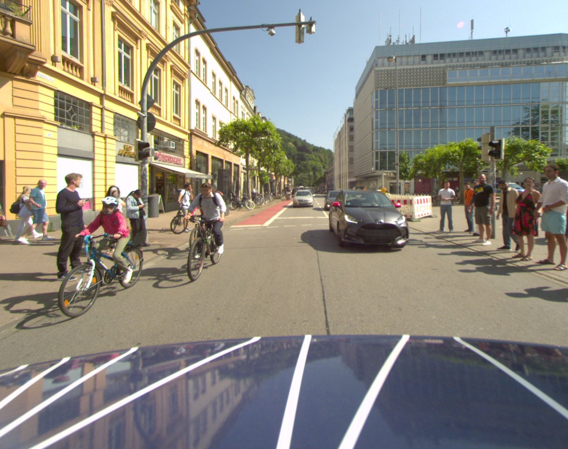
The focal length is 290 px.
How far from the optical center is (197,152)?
79.1ft

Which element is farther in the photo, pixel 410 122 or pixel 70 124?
pixel 410 122

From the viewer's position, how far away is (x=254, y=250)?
817cm

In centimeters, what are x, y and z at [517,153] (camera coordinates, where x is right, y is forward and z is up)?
(1962, 2197, 586)

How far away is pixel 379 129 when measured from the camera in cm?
5543

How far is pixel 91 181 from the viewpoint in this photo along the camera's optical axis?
1286 centimetres

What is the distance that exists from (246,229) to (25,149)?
7.70 metres

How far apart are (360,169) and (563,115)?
135 ft

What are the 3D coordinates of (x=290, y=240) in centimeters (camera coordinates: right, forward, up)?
(26, 927, -49)

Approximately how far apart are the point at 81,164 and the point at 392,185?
167 ft

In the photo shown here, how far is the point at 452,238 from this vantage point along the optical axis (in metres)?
8.95

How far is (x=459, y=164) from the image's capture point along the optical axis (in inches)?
880

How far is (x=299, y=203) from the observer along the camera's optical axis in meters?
23.7

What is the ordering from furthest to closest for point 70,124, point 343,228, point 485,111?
point 485,111 > point 70,124 > point 343,228

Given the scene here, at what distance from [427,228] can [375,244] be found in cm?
454

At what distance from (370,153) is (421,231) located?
2131 inches

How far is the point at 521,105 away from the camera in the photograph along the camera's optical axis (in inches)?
1920

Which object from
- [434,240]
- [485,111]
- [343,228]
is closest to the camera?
[343,228]

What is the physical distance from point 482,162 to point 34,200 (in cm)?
1278

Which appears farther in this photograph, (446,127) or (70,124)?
(446,127)

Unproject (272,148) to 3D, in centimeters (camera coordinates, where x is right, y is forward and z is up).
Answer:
(-84, 2397, 639)

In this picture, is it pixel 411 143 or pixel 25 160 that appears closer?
pixel 25 160

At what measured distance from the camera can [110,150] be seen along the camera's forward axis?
534 inches
